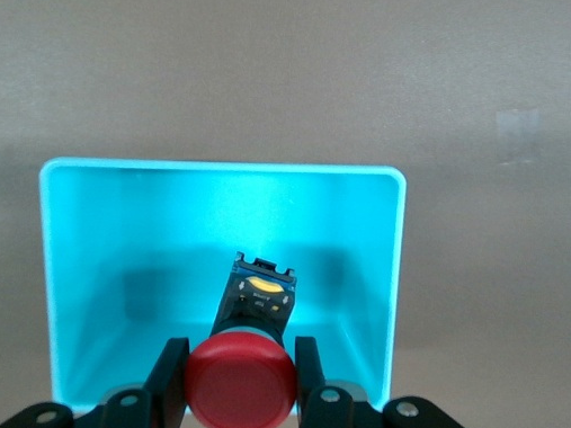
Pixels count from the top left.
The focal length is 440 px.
From the lens, the red button seen at (239,384) is about 14.4 centimeters away.
The cyan box seen at (130,226) has a depth from the camera of 23.6 centimeters.
A straight line from the point at (96,293) to the red button seen at (239,384) would be 10.6 centimeters long.
The depth of the point at (467,359) minus the depth of the point at (25,136) comes out to 4.5 centimeters.
As the crow flies, the point at (204,335) to the point at (25,136) is 14.5 centimeters.
